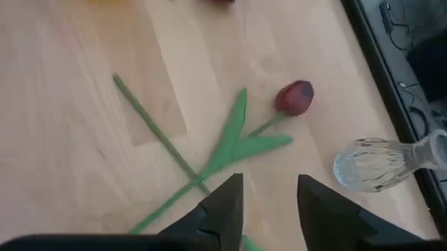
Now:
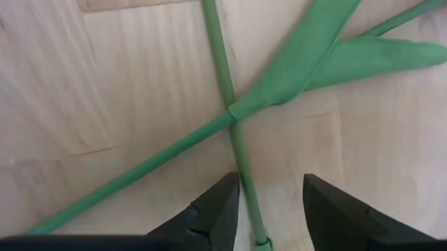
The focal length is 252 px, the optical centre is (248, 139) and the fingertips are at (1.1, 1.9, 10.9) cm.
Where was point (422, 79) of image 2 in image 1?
[283, 152]
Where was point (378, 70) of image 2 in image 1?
[260, 151]
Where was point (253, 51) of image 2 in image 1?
[202, 152]
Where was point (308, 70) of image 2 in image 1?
[230, 152]
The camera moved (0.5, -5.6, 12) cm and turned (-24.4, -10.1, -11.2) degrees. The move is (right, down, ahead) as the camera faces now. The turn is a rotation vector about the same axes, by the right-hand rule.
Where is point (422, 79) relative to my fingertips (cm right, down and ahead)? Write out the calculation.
In image 1: (283, 152)
Lens distortion: small
Corrected for the turn = (283, 152) rotated by (24.4, 10.1, 11.2) degrees = (342, 51)
Disparity in x = 342 − 422 = -80 px
Pixels from centre = 342 − 248 = 94 px
Depth = (focal length × move right − pixels from centre × move ahead) ÷ disparity = (252 × 0.5 − 94 × 12) ÷ (-80) = (126 − 1128) ÷ (-80) = -1002 ÷ (-80) = 12.5 cm
Right of the camera = (x − centre x) × depth ÷ focal length = (422 − 248) × 12.5 ÷ 252 = 8.6 cm
Down from the camera = (y − centre y) × depth ÷ focal length = (79 − 139) × 12.5 ÷ 252 = -3.0 cm
Offset = (right, down, depth) − fingertips = (8.6, -3.0, 12.5) − (1.1, 1.9, 10.9) = (7.5, -4.9, 1.6) cm
Is that point where the fingertips would close? no
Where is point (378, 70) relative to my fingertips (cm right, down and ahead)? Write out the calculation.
In image 1: (260, 151)
Lens distortion: small
Corrected for the turn = (260, 151) rotated by (24.4, 10.1, 11.2) degrees = (317, 45)
Disparity in x = 317 − 378 = -61 px
Pixels from centre = 317 − 248 = 69 px
Depth = (focal length × move right − pixels from centre × move ahead) ÷ disparity = (252 × 0.5 − 69 × 12) ÷ (-61) = (126 − 828) ÷ (-61) = -702 ÷ (-61) = 11.5 cm
Right of the camera = (x − centre x) × depth ÷ focal length = (378 − 248) × 11.5 ÷ 252 = 5.9 cm
Down from the camera = (y − centre y) × depth ÷ focal length = (70 − 139) × 11.5 ÷ 252 = -3.1 cm
Offset = (right, down, depth) − fingertips = (5.9, -3.1, 11.5) − (1.1, 1.9, 10.9) = (4.8, -5.0, 0.6) cm
Is that point where the fingertips would close? no
